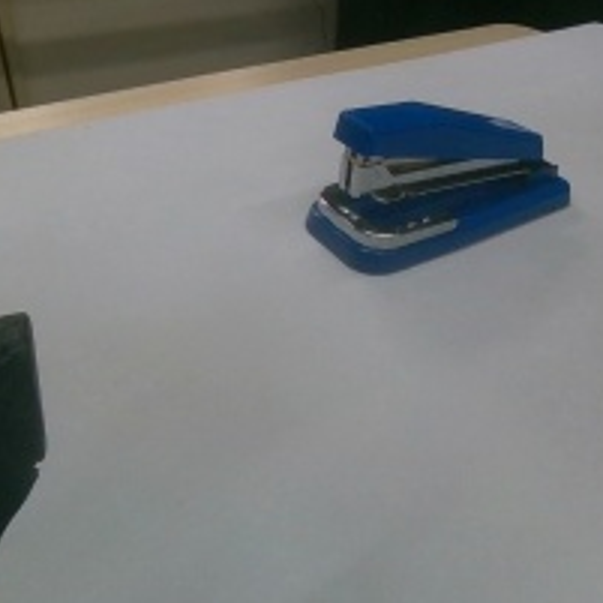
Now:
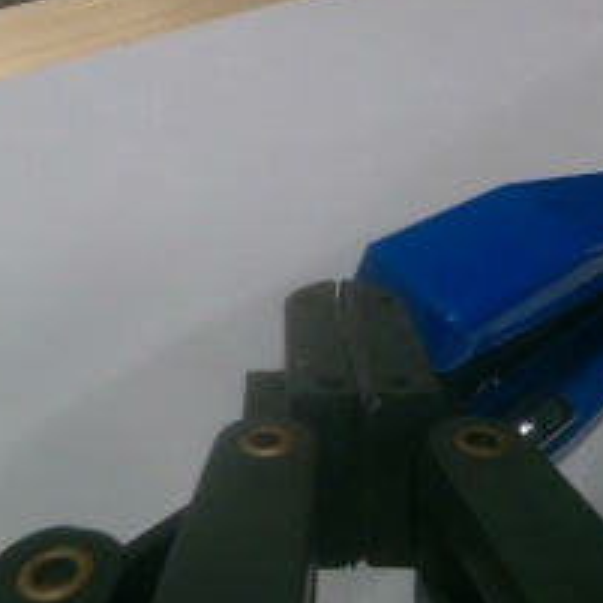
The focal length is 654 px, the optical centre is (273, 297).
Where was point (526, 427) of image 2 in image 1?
[425, 219]
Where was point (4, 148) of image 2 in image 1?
[169, 131]
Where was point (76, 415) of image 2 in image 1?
[208, 222]
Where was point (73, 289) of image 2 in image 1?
[206, 184]
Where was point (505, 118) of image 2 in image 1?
hidden
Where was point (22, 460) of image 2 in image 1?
[182, 234]
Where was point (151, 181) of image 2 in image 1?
[250, 146]
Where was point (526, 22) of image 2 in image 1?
[502, 80]
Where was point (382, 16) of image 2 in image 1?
[402, 77]
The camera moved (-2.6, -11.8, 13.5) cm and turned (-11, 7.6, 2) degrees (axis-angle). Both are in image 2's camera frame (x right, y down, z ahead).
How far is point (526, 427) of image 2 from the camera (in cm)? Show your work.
Same point in image 1: (425, 219)
Lens distortion: small
With the camera's turn undone = (425, 219) rotated by (11, -7.6, -2) degrees = (335, 86)
Disparity in y = 86 - 427 = -341 px
Pixels from centre = 86 - 297 = -211 px
Depth = (focal length * move down - pixels from centre * move ahead) / disparity = (654 * (-11.8) - (-211) * 13.5) / (-341) = (-7717.2 - (-2848.5)) / (-341) = -4868.7 / (-341) = 14.3 cm
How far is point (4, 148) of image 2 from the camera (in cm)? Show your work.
Same point in image 1: (169, 131)
Lens distortion: small
With the camera's turn undone = (169, 131) rotated by (11, -7.6, -2) degrees = (57, -14)
Disparity in y = -14 - 148 = -162 px
Pixels from centre = -14 - 297 = -311 px
Depth = (focal length * move down - pixels from centre * move ahead) / disparity = (654 * (-11.8) - (-311) * 13.5) / (-162) = (-7717.2 - (-4198.5)) / (-162) = -3518.7 / (-162) = 21.7 cm
